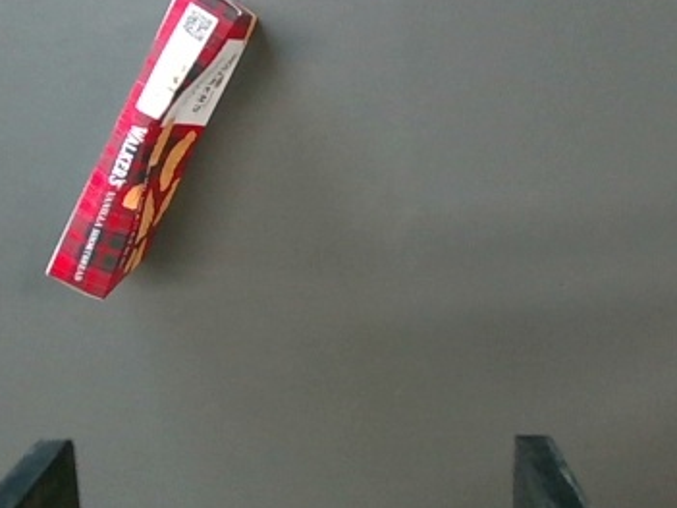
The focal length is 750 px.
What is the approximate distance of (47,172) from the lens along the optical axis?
1.861 feet

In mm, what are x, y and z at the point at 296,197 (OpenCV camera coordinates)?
(-32, -44, 573)

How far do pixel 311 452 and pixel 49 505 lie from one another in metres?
0.507

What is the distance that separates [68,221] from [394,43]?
0.913 feet

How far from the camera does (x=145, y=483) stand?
62.8 centimetres

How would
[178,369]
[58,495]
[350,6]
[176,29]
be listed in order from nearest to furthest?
[58,495], [176,29], [350,6], [178,369]

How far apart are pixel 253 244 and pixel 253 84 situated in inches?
4.83

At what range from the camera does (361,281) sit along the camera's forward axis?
0.588 m

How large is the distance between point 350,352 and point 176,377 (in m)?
0.140

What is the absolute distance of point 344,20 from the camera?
21.27 inches

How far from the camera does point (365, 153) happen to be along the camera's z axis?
22.23 inches

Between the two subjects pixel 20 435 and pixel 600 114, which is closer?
pixel 600 114

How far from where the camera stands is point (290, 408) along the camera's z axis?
61.2 centimetres

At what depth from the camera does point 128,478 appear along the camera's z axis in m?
0.627

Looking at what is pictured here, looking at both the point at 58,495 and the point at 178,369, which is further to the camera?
the point at 178,369

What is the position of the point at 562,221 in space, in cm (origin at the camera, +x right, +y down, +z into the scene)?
(17.2, -2.6, 57.4)

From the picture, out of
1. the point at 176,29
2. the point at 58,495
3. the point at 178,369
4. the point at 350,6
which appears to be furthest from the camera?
the point at 178,369

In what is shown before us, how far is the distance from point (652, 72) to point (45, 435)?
55.8cm

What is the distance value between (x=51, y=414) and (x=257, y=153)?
271 mm

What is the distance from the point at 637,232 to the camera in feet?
1.885

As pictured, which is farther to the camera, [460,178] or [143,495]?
[143,495]

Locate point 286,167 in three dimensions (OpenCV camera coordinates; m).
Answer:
(-0.040, -0.067, 0.568)

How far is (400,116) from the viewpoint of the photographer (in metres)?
0.558
